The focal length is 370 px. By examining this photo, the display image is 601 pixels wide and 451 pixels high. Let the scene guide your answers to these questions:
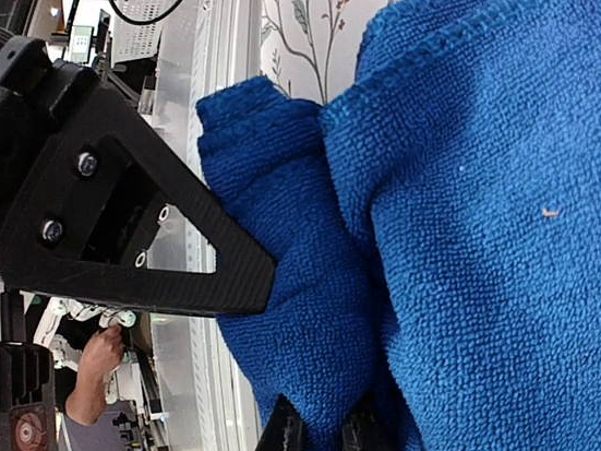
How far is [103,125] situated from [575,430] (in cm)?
13.3

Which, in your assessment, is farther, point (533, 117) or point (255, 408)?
point (255, 408)

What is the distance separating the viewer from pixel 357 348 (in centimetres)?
8.0

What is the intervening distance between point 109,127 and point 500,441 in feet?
0.395

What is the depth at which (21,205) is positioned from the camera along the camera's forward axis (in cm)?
8.2

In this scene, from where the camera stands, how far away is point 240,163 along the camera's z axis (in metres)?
0.095

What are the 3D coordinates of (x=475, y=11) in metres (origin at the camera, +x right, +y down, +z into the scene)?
(0.037, -0.046, 0.065)

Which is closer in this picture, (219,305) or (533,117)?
(533,117)

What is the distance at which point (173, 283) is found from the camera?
0.296ft

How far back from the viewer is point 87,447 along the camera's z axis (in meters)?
2.664

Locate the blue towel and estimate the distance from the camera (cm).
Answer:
(514, 229), 6.1 cm

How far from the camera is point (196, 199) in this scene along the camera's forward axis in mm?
95

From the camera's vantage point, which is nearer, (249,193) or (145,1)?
(249,193)

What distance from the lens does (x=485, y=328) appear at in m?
0.062

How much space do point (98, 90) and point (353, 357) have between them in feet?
0.327

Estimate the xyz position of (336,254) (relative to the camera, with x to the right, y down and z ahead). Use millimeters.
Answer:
(8, 7, 86)

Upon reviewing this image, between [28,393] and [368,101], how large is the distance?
14.9 cm

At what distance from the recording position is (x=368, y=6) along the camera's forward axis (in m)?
0.112
